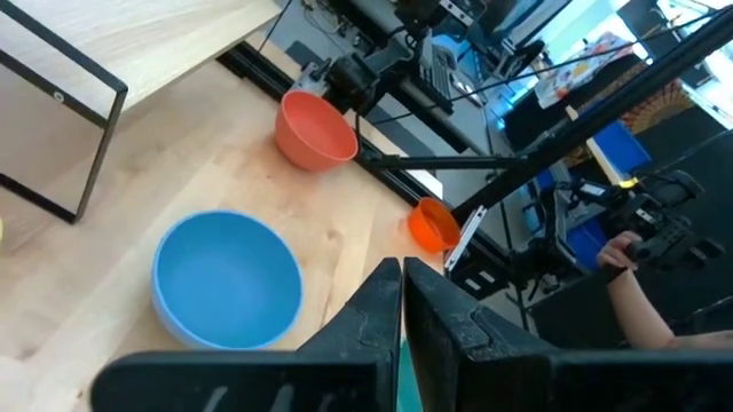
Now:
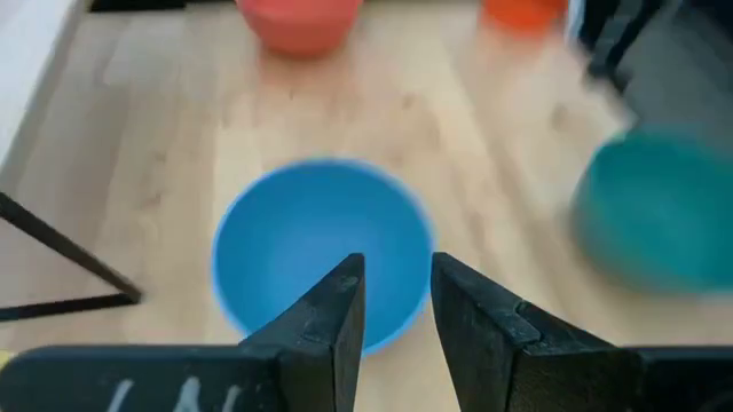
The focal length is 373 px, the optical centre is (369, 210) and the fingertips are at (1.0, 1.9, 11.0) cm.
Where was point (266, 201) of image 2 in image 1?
[215, 226]
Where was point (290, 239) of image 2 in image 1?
[207, 259]
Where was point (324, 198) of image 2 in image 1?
[249, 249]
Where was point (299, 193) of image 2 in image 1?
[237, 236]
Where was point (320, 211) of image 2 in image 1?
[239, 255]
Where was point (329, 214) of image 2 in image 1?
[243, 261]
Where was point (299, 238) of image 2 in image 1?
[213, 262]
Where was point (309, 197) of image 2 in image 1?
[241, 242]
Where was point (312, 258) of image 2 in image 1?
[212, 280]
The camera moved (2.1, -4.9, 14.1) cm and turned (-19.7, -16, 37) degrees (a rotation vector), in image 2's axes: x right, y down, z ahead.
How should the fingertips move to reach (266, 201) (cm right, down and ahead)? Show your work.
In image 1: (215, 226)
Lens distortion: small
With the camera's turn undone = (215, 226) rotated by (19.7, 16, -37) degrees = (319, 160)
Shift in x = 319 − 266 = 53 px
Pixels from centre = 319 − 369 = -50 px
Depth = (focal length × move right − pixels from centre × move ahead) ÷ shift = (373 × 2.1 − (-50) × 14.1) ÷ 53 = (783.3 − (-705)) ÷ 53 = 1488.3 ÷ 53 = 28.1 cm
Right of the camera = (x − centre x) × depth ÷ focal length = (266 − 369) × 28.1 ÷ 373 = -7.8 cm
Down from the camera = (y − centre y) × depth ÷ focal length = (201 − 210) × 28.1 ÷ 373 = -0.7 cm
From the fingertips = (right, down, depth) − fingertips = (-7.8, -0.7, 28.1) − (1.0, 1.9, 11.0) = (-8.8, -2.6, 17.1) cm
Between the fingers? no
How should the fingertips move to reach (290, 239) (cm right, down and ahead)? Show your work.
In image 1: (207, 259)
Lens distortion: small
With the camera's turn undone = (207, 259) rotated by (19.7, 16, -37) degrees = (334, 188)
Shift in y = 188 − 239 = -51 px
Pixels from centre = 188 − 210 = -22 px
Depth = (focal length × move down − pixels from centre × move ahead) ÷ shift = (373 × (-4.9) − (-22) × 14.1) ÷ (-51) = (-1827.7 − (-310.2)) ÷ (-51) = -1517.5 ÷ (-51) = 29.8 cm
Right of the camera = (x − centre x) × depth ÷ focal length = (290 − 369) × 29.8 ÷ 373 = -6.3 cm
Down from the camera = (y − centre y) × depth ÷ focal length = (239 − 210) × 29.8 ÷ 373 = 2.3 cm
From the fingertips = (right, down, depth) − fingertips = (-6.3, 2.3, 29.8) − (1.0, 1.9, 11.0) = (-7.3, 0.4, 18.8) cm
Between the fingers? no
